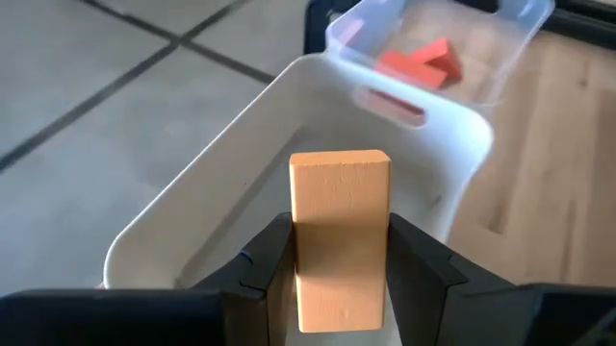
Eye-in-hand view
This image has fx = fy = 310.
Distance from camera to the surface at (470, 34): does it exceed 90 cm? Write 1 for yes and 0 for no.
0

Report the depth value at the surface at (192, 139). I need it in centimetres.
134.0

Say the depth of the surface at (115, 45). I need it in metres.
1.688

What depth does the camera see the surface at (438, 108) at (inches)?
8.2

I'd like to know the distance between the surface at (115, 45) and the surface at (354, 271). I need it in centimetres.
206.2

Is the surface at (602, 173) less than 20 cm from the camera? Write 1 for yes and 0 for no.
0

